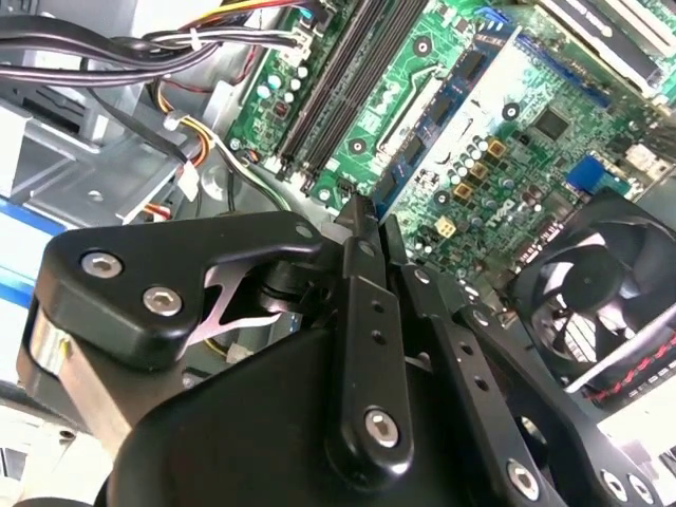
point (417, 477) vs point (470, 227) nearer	point (417, 477)
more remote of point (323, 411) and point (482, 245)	point (482, 245)
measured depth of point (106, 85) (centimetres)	20.3
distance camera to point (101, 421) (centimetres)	6.9
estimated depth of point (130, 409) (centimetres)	6.5
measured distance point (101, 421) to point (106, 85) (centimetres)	18.9
